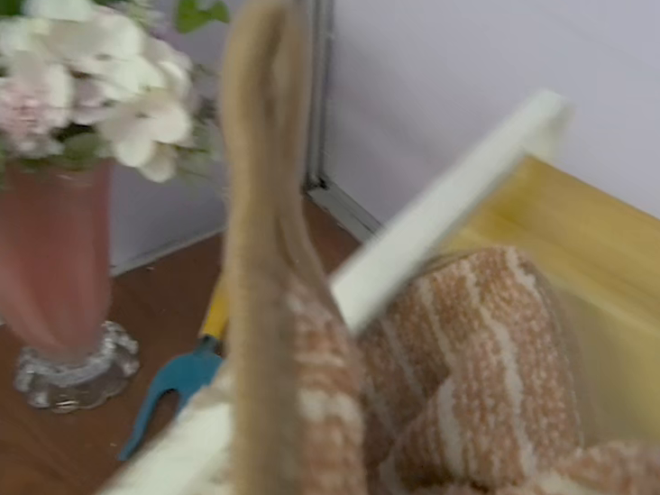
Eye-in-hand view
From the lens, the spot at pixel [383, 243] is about 13 centimeters away.
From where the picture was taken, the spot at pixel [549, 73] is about 44 centimeters away.
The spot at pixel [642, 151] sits 41 centimeters from the camera.
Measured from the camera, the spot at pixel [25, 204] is 37 centimeters away.
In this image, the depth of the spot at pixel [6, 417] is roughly 51 centimeters.
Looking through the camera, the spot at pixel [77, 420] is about 51 centimeters away.
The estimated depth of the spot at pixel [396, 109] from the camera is 58 centimeters.
